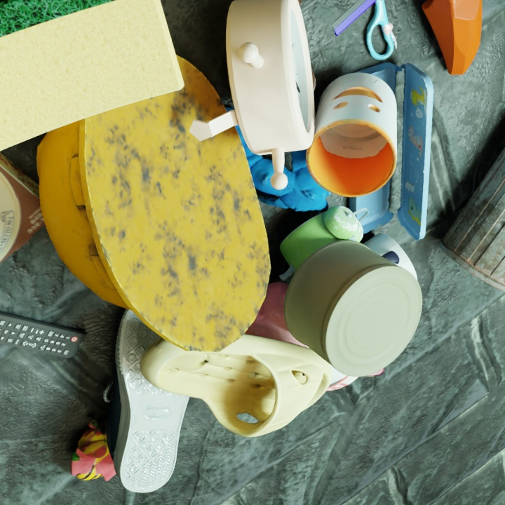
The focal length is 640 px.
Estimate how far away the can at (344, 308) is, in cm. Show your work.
Edges: (300, 265), (407, 345)
True size across the view ≈ 14.0 cm
Apparent size = √((407 − 300)² + (345 − 265)²) = 134 px
Distance from the camera = focal length × true size ÷ apparent size = 640 × 14.0 ÷ 134 = 66.9 cm
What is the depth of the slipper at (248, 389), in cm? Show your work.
Edges: (141, 359), (319, 399)
True size across the view ≈ 19.5 cm
Apparent size = √((319 − 141)² + (399 − 359)²) = 182 px
Distance from the camera = focal length × true size ÷ apparent size = 640 × 19.5 ÷ 182 = 68.6 cm
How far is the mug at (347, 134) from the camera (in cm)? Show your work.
Edges: (351, 72), (351, 197)
True size across the view ≈ 12.1 cm
Apparent size = 197 − 72 = 125 px
Distance from the camera = focal length × true size ÷ apparent size = 640 × 12.1 ÷ 125 = 62.0 cm
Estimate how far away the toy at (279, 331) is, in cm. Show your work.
Edges: (268, 283), (343, 387)
True size across the view ≈ 16.0 cm
Apparent size = √((343 − 268)² + (387 − 283)²) = 128 px
Distance from the camera = focal length × true size ÷ apparent size = 640 × 16.0 ÷ 128 = 80.0 cm
